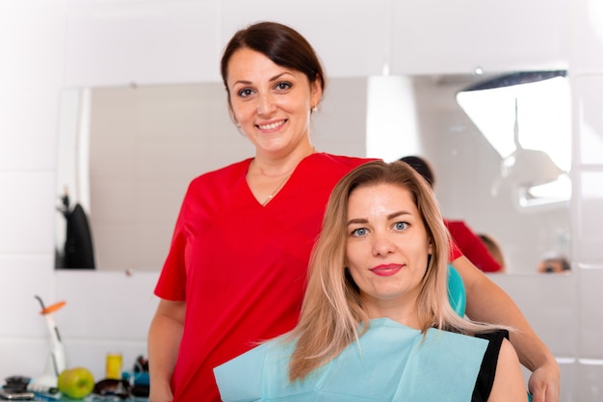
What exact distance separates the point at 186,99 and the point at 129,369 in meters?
0.85

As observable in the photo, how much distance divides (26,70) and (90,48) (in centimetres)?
24

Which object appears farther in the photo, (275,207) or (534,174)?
(534,174)

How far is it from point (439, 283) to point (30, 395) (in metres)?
1.34

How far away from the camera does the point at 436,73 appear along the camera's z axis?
7.26 feet

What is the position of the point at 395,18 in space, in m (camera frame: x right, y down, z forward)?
(0.27, -0.53, 2.26)

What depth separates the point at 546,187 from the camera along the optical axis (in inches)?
83.5

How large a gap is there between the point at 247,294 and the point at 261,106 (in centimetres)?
37

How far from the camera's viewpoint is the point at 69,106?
253 cm

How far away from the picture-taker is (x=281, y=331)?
148cm

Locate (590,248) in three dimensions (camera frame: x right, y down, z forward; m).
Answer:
(0.78, 0.13, 2.09)

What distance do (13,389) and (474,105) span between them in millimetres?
1550

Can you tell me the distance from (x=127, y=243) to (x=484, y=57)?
1219 mm

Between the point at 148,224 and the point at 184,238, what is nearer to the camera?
the point at 184,238

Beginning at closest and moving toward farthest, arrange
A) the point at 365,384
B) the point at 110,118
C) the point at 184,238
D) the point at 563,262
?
the point at 365,384
the point at 184,238
the point at 563,262
the point at 110,118

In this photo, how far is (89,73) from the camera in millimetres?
2529

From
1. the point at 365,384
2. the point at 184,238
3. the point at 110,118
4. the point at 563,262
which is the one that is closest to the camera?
the point at 365,384

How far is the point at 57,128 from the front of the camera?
8.32 feet

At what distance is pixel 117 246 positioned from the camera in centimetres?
245

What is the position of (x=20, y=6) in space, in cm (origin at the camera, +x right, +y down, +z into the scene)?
(-94, -65, 259)

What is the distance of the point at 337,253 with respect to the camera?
143 cm

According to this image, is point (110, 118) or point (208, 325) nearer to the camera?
point (208, 325)

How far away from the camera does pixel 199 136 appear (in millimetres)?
2412
